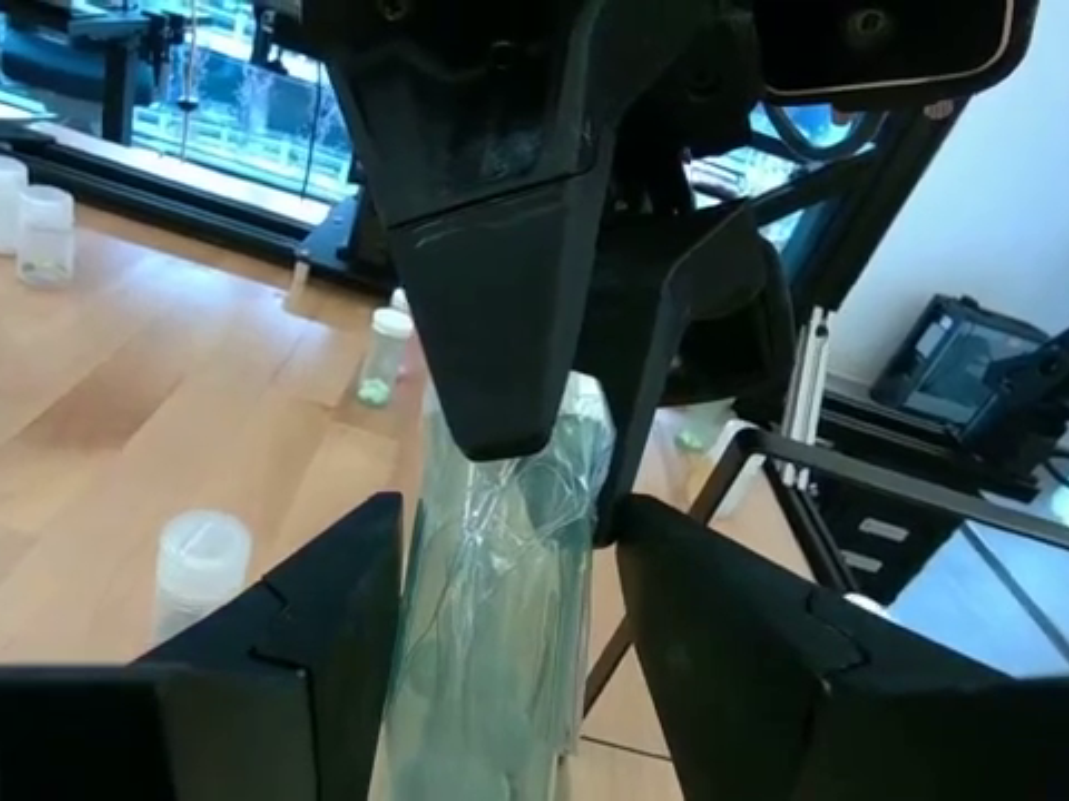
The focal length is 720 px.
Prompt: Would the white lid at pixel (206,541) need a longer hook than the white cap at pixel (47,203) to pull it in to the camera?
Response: no

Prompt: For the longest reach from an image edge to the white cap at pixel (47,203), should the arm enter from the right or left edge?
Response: right

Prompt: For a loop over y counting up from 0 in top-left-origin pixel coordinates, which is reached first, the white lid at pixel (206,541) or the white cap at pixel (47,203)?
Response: the white cap

